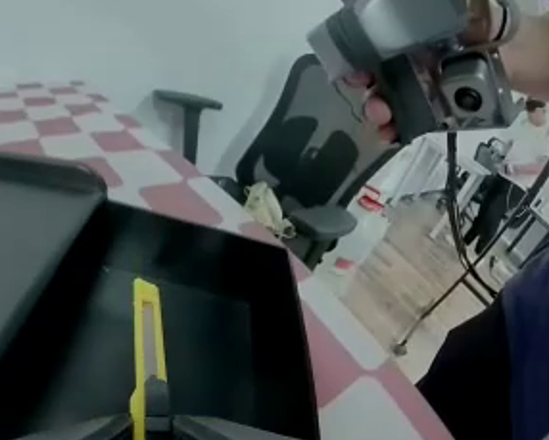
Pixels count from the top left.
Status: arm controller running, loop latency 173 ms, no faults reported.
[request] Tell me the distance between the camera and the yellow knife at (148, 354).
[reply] It's about 0.102 meters away.
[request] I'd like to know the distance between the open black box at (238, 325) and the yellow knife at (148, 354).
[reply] roughly 0.086 meters
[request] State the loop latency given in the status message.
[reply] 173 ms
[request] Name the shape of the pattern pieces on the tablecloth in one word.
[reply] Squares
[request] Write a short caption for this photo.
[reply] A yellow utility knife held over an open black box on a checkered tablecloth.
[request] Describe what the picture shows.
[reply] A gripper's view of a yellow utility knife above a black box on a pink and white checkered table, with an office chair behind it and a hand holding a grey device at the upper right.
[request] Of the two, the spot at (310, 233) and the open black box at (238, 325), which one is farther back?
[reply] The spot at (310, 233), by depth.
